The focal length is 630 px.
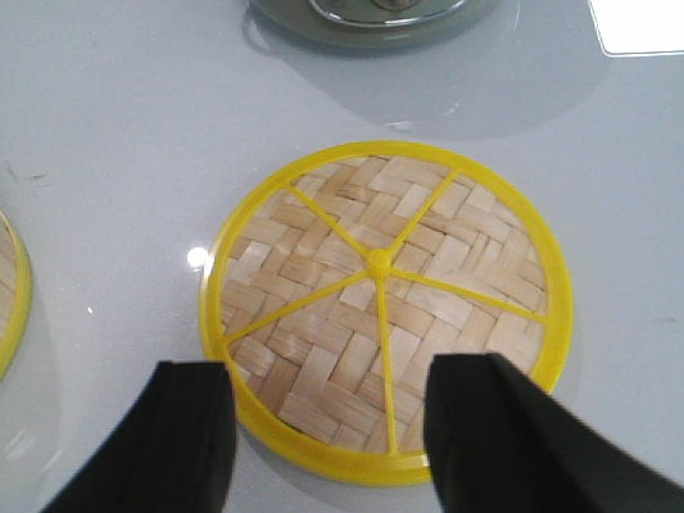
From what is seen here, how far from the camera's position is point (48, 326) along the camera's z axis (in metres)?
0.398

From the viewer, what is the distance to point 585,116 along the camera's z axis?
46.3 centimetres

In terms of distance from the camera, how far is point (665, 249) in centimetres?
40.9

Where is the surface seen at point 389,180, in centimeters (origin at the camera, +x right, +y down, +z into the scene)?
(3.1, -5.0, 40.9)

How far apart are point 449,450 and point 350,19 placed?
39.5cm

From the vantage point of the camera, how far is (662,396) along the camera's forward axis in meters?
0.366

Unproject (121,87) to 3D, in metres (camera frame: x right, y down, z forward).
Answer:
(-0.176, -0.135, 0.495)

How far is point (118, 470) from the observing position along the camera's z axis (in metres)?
0.083

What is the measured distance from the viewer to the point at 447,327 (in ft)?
1.162

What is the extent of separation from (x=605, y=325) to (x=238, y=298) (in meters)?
0.219

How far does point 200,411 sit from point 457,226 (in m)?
0.306

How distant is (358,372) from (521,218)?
0.471 ft

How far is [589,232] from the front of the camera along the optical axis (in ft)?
1.368

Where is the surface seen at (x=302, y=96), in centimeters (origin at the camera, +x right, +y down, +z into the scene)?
(-3.1, -12.3, 48.3)

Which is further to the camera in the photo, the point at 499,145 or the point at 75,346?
the point at 499,145

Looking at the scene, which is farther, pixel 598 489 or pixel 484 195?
pixel 484 195

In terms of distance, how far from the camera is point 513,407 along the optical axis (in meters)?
0.098

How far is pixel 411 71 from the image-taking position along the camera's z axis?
1.610 ft

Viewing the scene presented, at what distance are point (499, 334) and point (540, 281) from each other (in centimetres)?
4.5

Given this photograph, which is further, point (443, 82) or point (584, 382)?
point (443, 82)

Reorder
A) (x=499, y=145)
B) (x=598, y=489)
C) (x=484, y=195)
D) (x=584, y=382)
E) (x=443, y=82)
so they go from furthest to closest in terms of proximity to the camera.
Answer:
(x=443, y=82) → (x=499, y=145) → (x=484, y=195) → (x=584, y=382) → (x=598, y=489)

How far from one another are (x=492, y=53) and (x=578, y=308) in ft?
0.715

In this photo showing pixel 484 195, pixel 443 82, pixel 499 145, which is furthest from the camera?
pixel 443 82
